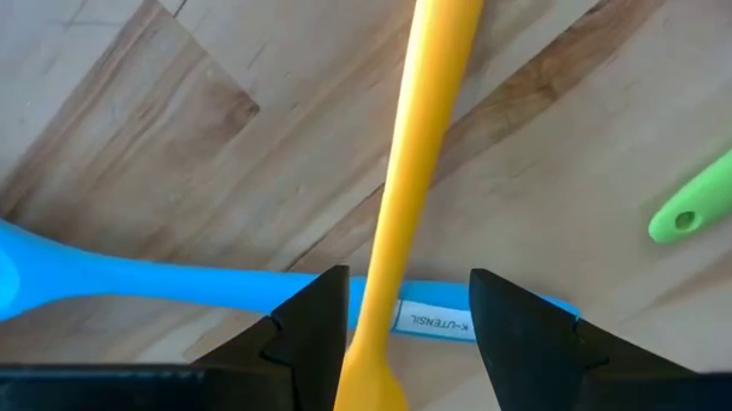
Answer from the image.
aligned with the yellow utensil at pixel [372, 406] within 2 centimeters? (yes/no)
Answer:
no
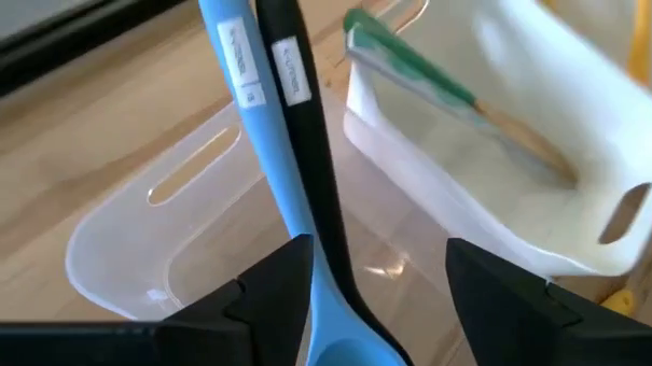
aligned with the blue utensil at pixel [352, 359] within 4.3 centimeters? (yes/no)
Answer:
no
